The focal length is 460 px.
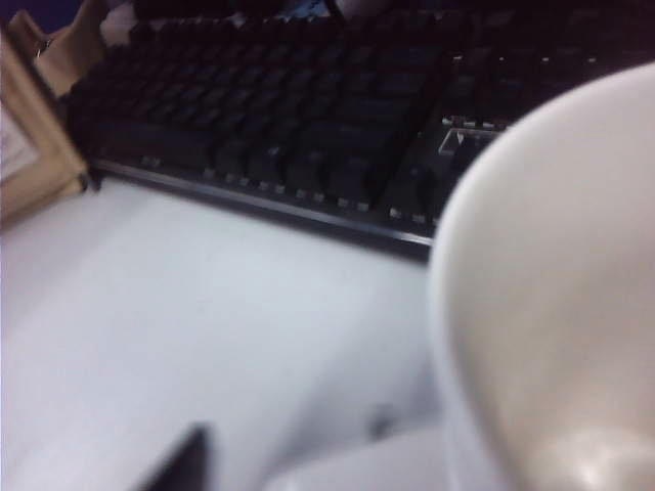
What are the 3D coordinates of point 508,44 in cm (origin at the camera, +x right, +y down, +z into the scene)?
(8.2, -9.4, 21.9)

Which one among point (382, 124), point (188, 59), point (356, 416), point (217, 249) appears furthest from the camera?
point (188, 59)

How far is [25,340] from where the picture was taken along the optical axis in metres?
0.233

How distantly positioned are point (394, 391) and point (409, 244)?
58mm

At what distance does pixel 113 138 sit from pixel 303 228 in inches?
5.63

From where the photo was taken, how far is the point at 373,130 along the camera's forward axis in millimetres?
209

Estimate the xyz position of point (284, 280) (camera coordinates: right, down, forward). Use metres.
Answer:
(-0.023, 0.017, 0.218)

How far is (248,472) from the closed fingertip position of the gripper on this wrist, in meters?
0.082

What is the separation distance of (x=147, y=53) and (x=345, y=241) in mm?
232

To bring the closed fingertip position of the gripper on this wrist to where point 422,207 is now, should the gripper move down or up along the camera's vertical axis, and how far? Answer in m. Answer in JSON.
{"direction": "up", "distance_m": 0.051}

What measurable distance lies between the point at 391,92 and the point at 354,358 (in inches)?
4.94

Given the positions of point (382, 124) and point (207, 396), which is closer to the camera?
point (207, 396)

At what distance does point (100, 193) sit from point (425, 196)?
22.8 centimetres

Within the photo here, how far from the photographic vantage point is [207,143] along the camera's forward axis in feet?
0.799

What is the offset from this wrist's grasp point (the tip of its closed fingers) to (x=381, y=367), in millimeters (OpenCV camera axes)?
(27, 10, 82)

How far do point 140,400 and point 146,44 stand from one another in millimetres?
278

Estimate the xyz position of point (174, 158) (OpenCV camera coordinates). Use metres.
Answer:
(-0.088, -0.048, 0.260)

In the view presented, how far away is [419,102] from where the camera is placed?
21.4cm

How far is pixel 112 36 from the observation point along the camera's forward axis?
44.7 cm

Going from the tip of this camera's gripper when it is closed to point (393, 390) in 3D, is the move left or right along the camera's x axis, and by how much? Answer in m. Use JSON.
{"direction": "right", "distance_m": 0.031}

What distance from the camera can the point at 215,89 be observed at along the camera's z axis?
0.915ft

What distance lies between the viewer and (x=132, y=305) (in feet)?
0.758

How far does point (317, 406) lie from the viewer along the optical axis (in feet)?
0.568

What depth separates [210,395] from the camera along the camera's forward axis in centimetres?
18.7

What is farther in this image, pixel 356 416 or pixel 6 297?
pixel 6 297

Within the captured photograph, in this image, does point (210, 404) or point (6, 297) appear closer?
point (210, 404)

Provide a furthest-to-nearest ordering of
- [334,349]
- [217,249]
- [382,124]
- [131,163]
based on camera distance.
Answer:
1. [131,163]
2. [217,249]
3. [382,124]
4. [334,349]
